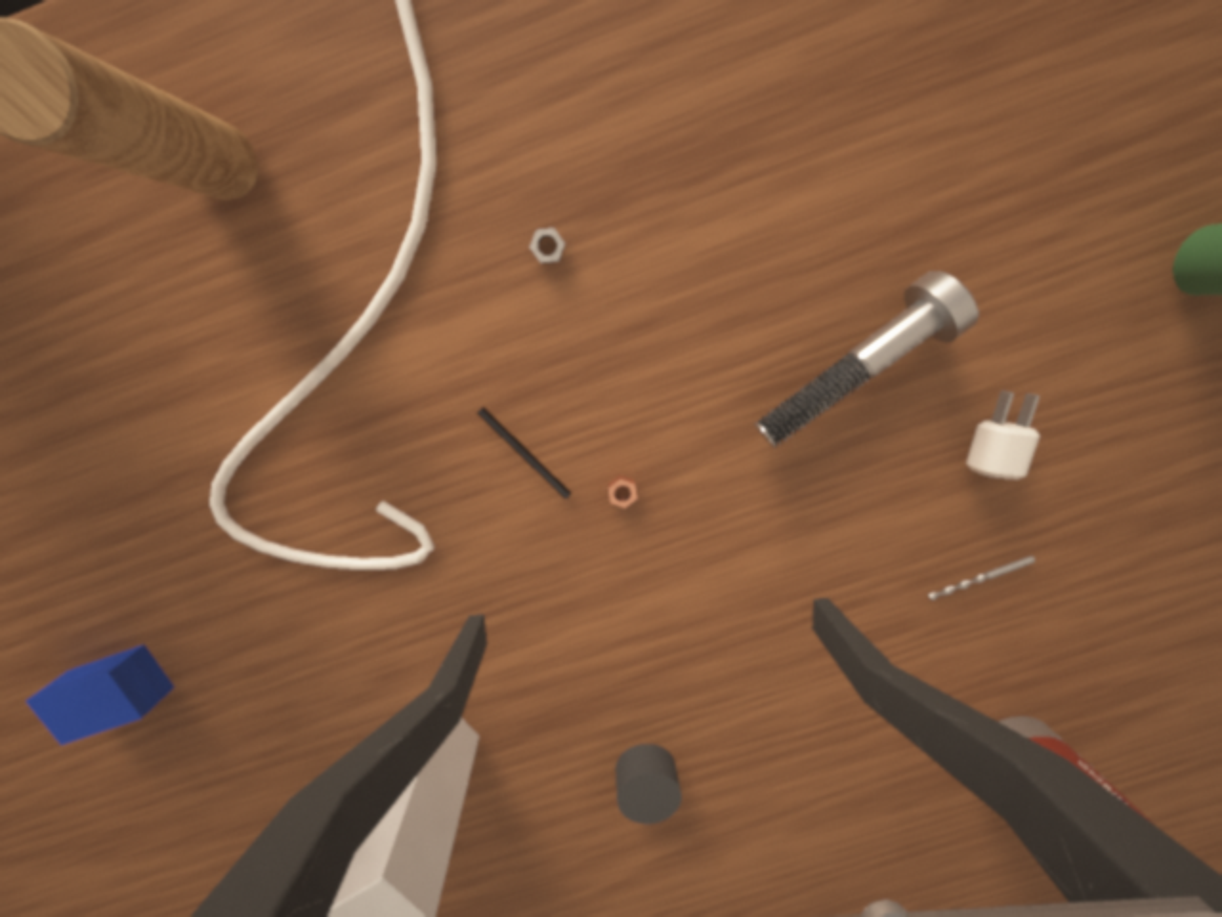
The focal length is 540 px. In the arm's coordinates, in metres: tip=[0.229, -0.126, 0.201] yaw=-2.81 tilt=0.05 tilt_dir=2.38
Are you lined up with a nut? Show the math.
Nut: pixel (621, 499)
Spot straight below the gripper: (621, 480)
Gap right in the picture ≈ 0.000 m
Gap up in the picture ≈ -0.010 m
Picture right, in the arm's axes = (cos(yaw), sin(yaw)) = (cos(-2.81), sin(-2.81)) = (-0.946, -0.326)
Picture up, in the arm's axes = (-sin(yaw), cos(yaw)) = (0.326, -0.946)
Move = gap right × picture right + gap up × picture up = 0.000 × (-0.946, -0.326) + (-0.010) × (0.326, -0.946) = (-0.003, 0.009) m
Goal = tip + move = (0.229, -0.126) + (-0.003, 0.009) = (0.226, -0.117) m
Length of the move = √((-0.003)² + 0.009²) = 0.009 m
Lined up (within 0.02 m)? 0.009 < 0.02, so yes
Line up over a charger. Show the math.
Charger: pixel (1005, 442)
Spot straight below the gripper: (621, 480)
Gap right in the picture ≈ 0.177 m
Gap up in the picture ≈ 0.013 m
Picture right, in the arm's axes = (cos(yaw), sin(yaw)) = (cos(-2.81), sin(-2.81)) = (-0.946, -0.326)
Picture up, in the arm's axes = (-sin(yaw), cos(yaw)) = (0.326, -0.946)
Move = gap right × picture right + gap up × picture up = 0.177 × (-0.946, -0.326) + 0.013 × (0.326, -0.946) = (-0.163, -0.070) m
Goal = tip + move = (0.229, -0.126) + (-0.163, -0.070) = (0.066, -0.196) m
Length of the move = √((-0.163)² + (-0.070)²) = 0.177 m
Lined up already (within 0.02 m)? 0.177 ≥ 0.02, so no
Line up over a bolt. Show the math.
Bolt: pixel (927, 316)
Spot straight below the gripper: (621, 480)
Gap right in the picture ≈ 0.130 m
Gap up in the picture ≈ 0.071 m
Picture right, in the arm's axes = (cos(yaw), sin(yaw)) = (cos(-2.81), sin(-2.81)) = (-0.946, -0.326)
Picture up, in the arm's axes = (-sin(yaw), cos(yaw)) = (0.326, -0.946)
Move = gap right × picture right + gap up × picture up = 0.130 × (-0.946, -0.326) + 0.071 × (0.326, -0.946) = (-0.100, -0.110) m
Goal = tip + move = (0.229, -0.126) + (-0.100, -0.110) = (0.129, -0.236) m
Length of the move = √((-0.100)² + (-0.110)²) = 0.149 m
Lined up already (within 0.02 m)? 0.149 ≥ 0.02, so no
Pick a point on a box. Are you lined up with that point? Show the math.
Box: pixel (411, 841)
Spot straight below the gripper: (621, 480)
Gap right in the picture ≈ -0.096 m
Gap up in the picture ≈ -0.130 m
Picture right, in the arm's axes = (cos(yaw), sin(yaw)) = (cos(-2.81), sin(-2.81)) = (-0.946, -0.326)
Picture up, in the arm's axes = (-sin(yaw), cos(yaw)) = (0.326, -0.946)
Move = gap right × picture right + gap up × picture up = -0.096 × (-0.946, -0.326) + (-0.130) × (0.326, -0.946) = (0.048, 0.154) m
Goal = tip + move = (0.229, -0.126) + (0.048, 0.154) = (0.277, 0.028) m
Length of the move = √(0.048² + 0.154²) = 0.161 m
Lined up (within 0.02 m)? 0.161 ≥ 0.02, so no
